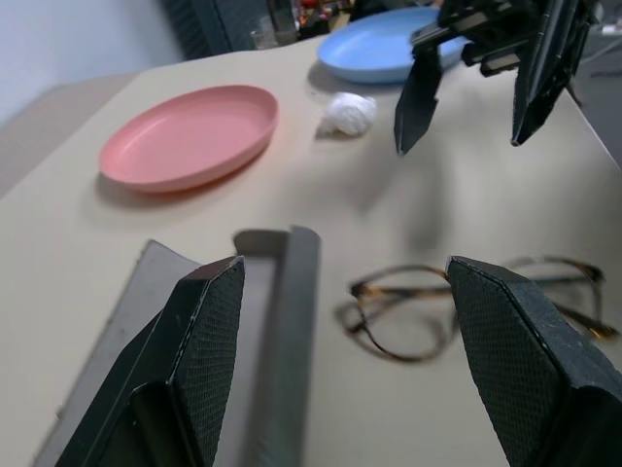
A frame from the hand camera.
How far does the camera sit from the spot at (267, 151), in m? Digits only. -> 0.392
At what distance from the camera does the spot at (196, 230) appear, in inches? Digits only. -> 12.7
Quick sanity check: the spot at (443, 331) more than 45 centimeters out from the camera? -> No.
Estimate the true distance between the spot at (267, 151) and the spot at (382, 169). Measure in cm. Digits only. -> 12.6
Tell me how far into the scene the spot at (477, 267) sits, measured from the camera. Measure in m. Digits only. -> 0.091
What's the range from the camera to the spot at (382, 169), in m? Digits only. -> 0.327
